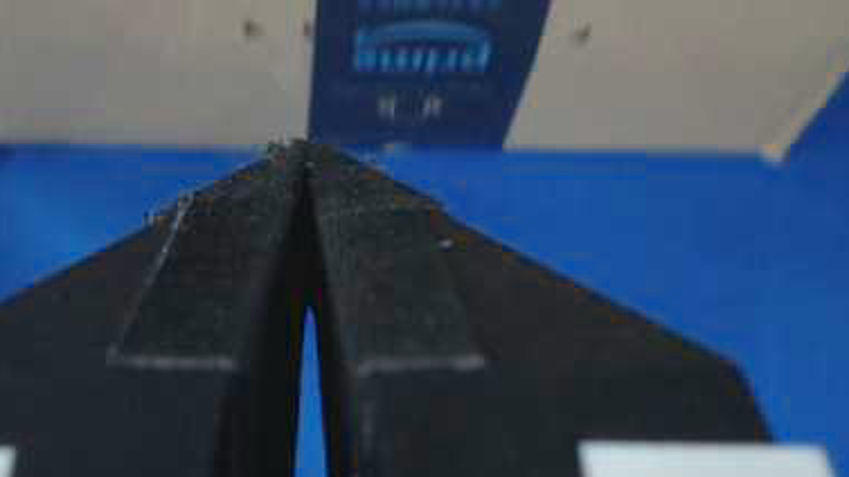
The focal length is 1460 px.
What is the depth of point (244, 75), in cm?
32.2
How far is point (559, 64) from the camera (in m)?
0.320
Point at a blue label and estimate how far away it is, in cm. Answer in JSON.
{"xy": [429, 39], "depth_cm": 30.9}
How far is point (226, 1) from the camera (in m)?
0.296
